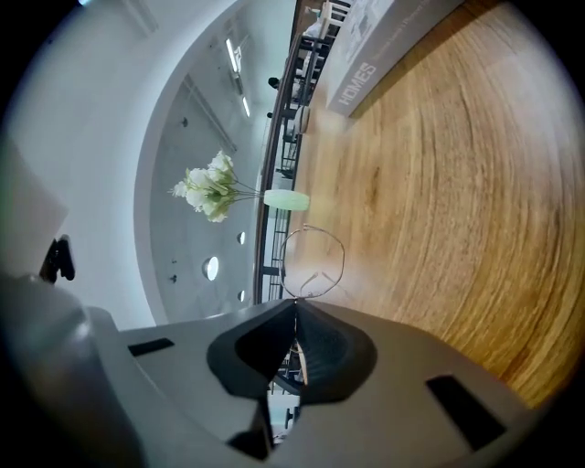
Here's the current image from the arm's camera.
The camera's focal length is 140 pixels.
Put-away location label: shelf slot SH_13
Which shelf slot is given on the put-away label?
The label gives shelf slot SH_13.
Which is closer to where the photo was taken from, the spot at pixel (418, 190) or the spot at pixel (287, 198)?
The spot at pixel (418, 190).
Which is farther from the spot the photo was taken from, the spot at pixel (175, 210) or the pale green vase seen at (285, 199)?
The spot at pixel (175, 210).
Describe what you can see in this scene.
The view is turned on its side and shows a wooden tabletop with a box, a pair of thin-framed glasses and a vase of white flowers. A grey gripper with dark fingertips is in the foreground. Behind the table are a railing, some furniture and a pale wall and ceiling with lights.
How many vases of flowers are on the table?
One
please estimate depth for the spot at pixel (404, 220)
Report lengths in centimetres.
8.3 cm.
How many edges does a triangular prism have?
A triangular prism has nine edges.
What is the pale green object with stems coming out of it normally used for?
Holding flowers
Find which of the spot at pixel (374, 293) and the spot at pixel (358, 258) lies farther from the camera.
The spot at pixel (358, 258).
